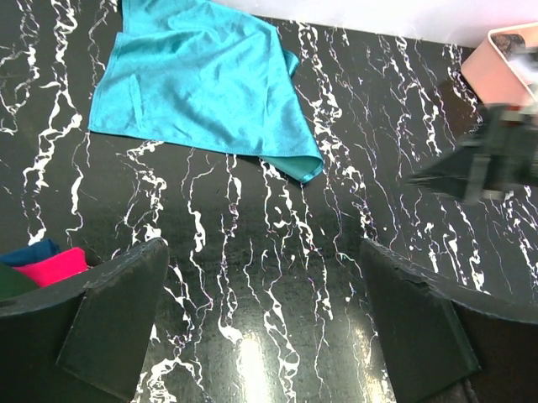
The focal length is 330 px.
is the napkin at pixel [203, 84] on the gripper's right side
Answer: no
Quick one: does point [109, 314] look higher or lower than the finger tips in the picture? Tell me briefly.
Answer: In the picture, point [109, 314] appears lower than the finger tips.
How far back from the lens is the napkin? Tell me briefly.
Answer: I'd estimate 47.7 cm.
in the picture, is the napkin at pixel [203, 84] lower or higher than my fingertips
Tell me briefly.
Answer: In the picture, the napkin at pixel [203, 84] appears higher than the fingertips.
